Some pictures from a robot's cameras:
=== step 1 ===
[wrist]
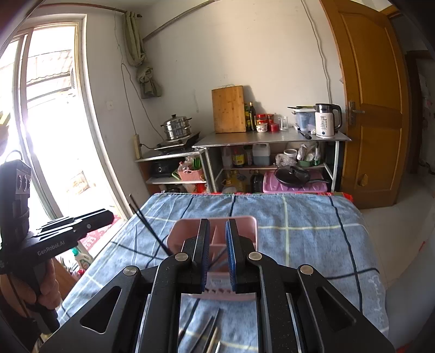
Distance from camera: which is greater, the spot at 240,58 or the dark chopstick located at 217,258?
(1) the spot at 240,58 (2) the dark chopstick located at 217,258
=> 1
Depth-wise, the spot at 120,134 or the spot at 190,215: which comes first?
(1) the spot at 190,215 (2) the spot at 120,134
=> 1
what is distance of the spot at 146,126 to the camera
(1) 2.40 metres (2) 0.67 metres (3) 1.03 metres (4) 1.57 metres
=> 4
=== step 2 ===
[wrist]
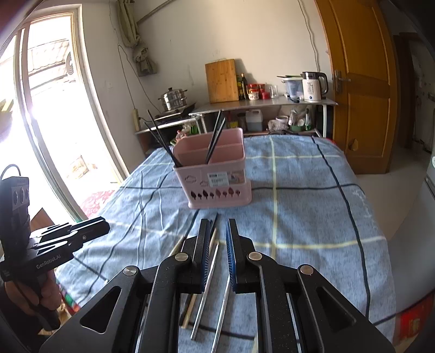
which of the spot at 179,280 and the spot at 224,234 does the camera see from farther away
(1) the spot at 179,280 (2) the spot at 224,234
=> 2
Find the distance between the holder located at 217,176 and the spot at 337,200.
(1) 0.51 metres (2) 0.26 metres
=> 2
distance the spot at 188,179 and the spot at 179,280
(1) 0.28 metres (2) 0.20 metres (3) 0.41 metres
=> 1
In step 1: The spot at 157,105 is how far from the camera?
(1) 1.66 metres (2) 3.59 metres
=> 1
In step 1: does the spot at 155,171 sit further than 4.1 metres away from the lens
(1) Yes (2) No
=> 2
